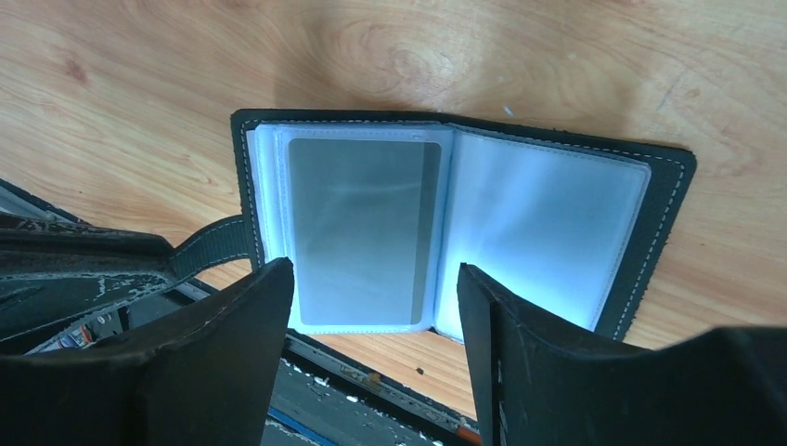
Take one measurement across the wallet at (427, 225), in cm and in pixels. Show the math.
Actual span ≈ 15.0 cm
Edge pixels: (242, 216), (665, 238)
Apparent span = √((665 - 242)² + (238 - 216)²) = 424 px
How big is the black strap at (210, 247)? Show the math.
Actual span ≈ 3.0 cm
Edge pixels: (169, 263), (248, 233)
Apparent span = √((248 - 169)² + (263 - 233)²) = 85 px
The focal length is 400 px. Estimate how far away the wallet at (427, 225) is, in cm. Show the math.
Distance = focal length × actual span / apparent span = 400 × 15.0 / 424 = 14.2 cm
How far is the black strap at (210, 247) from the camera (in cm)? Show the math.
Distance = focal length × actual span / apparent span = 400 × 3.0 / 85 = 14.1 cm
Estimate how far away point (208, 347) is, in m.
0.082
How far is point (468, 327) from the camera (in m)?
0.126
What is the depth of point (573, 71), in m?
0.125
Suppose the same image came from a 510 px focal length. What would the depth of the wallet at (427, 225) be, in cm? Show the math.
Distance = focal length × actual span / apparent span = 510 × 15.0 / 424 = 18.0 cm
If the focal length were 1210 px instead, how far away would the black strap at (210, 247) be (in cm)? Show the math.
Distance = focal length × actual span / apparent span = 1210 × 3.0 / 85 = 42.7 cm
